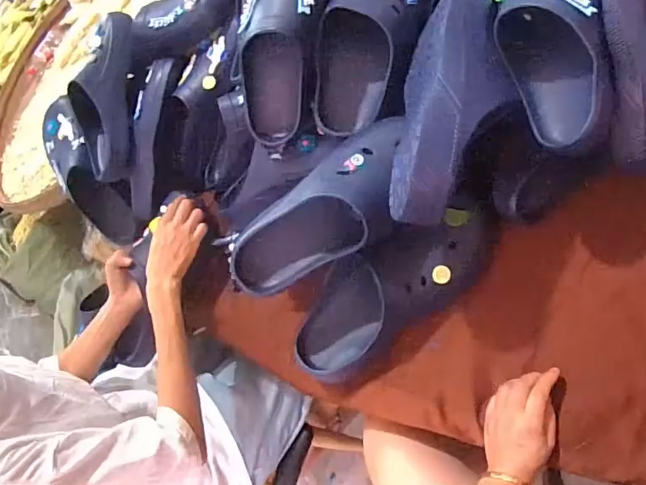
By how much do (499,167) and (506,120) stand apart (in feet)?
0.199

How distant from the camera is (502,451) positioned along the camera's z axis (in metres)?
0.500

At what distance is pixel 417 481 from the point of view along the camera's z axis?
2.023 ft

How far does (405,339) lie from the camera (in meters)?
0.603

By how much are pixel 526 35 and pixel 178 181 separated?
57.2 cm

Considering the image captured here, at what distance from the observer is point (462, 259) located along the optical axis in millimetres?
590

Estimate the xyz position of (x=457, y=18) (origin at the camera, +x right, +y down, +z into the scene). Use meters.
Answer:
(0.121, -0.235, 0.494)

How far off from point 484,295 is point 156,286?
1.462 ft

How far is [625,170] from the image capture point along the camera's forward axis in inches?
21.36

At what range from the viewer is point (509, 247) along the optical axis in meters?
0.584

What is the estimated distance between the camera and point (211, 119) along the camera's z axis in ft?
2.691

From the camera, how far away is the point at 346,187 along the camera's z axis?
559 millimetres

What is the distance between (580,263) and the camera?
1.804ft

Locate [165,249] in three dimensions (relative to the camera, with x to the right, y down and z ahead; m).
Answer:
(-0.228, 0.003, 0.725)

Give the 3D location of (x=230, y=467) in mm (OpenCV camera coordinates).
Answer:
(-174, 358, 809)
